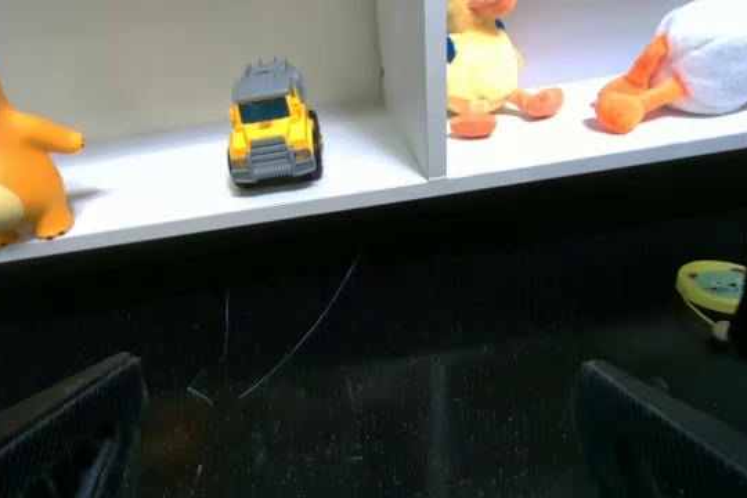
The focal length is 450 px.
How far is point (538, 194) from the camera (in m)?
0.45
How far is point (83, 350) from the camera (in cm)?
34.4
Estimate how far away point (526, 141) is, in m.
0.33
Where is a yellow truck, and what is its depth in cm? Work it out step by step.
Pixel: (274, 151)
Endpoints: (265, 62), (278, 178)
Size in the image = √((278 − 265)² + (178 − 62)²) = 117 px
Actual size ≈ 7.8 cm
Distance from the camera = focal length × actual size / size in the image = 450 × 7.8 / 117 = 30.0 cm
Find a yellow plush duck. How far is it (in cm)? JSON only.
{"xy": [483, 54], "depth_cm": 33.9}
